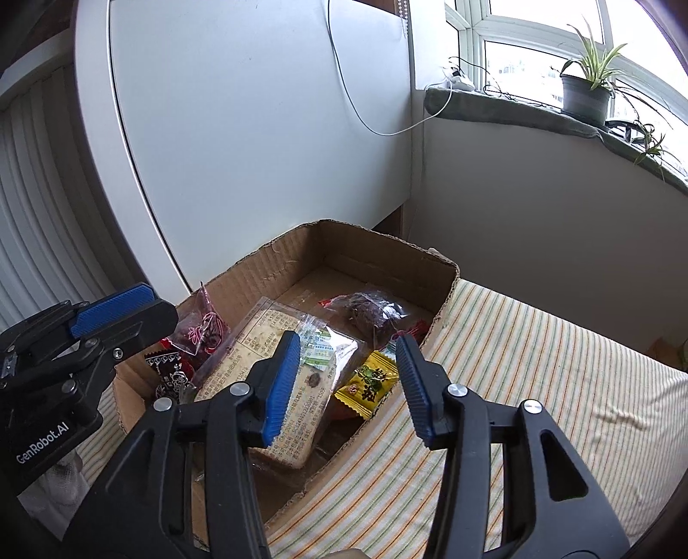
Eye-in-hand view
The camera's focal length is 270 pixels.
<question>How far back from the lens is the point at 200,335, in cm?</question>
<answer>roughly 17 cm</answer>
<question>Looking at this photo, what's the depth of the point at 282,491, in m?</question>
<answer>roughly 0.13 m</answer>
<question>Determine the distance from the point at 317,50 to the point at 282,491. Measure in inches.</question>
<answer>roughly 20 in</answer>
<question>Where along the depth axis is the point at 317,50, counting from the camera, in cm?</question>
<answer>roughly 30 cm</answer>
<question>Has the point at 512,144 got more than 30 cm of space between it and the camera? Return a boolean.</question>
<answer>true</answer>
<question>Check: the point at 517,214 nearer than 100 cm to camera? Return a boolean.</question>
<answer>true</answer>
